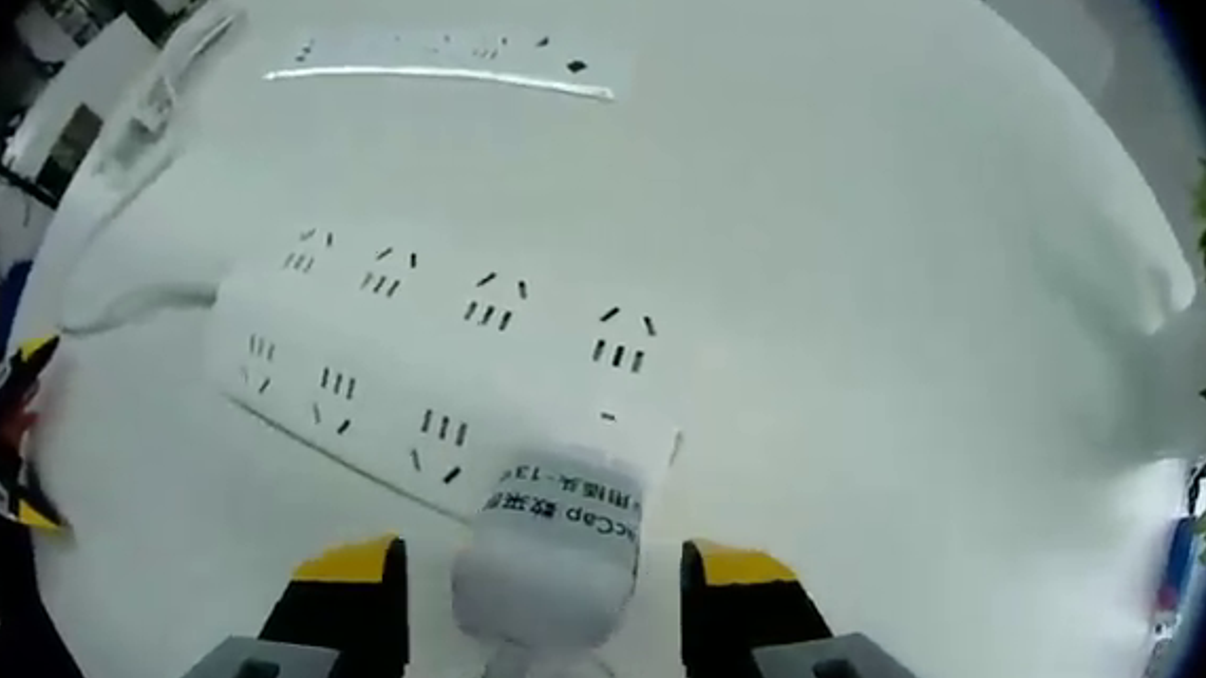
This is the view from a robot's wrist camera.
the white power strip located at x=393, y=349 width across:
0.09 m
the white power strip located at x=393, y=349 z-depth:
0.15 m
